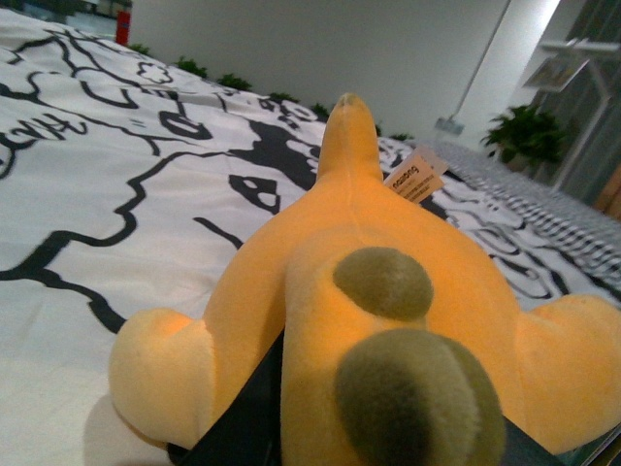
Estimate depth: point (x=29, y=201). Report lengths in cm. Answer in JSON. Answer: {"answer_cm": 26.7}
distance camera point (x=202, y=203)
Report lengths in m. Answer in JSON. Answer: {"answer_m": 0.341}
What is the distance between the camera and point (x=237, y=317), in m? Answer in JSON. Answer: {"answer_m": 0.117}
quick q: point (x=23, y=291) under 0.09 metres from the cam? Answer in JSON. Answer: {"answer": false}
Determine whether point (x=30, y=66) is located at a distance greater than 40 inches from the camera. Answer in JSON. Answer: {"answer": false}
